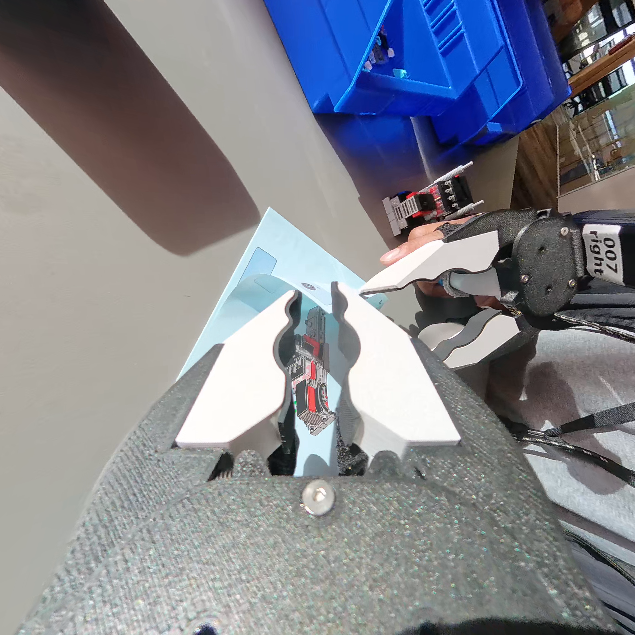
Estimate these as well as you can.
### Is point (108, 270) nearer the camera than point (406, 464), or is it the reverse?
point (406, 464)

### Nearer to camera: point (392, 468), or point (630, 136)?
point (392, 468)

### What is the Euclidean distance between point (581, 33) and point (392, 468)?
approximately 255 cm

### Is point (86, 146) further away from the camera than point (503, 96)? (yes/no)
no

### I want to know how far point (581, 33) is from the camera.
approximately 145 cm

### Give an estimate of the distance between point (630, 136) and point (86, 146).
approximately 680 cm

### I'm wondering how far point (108, 270) is from point (503, 96).
approximately 44 cm

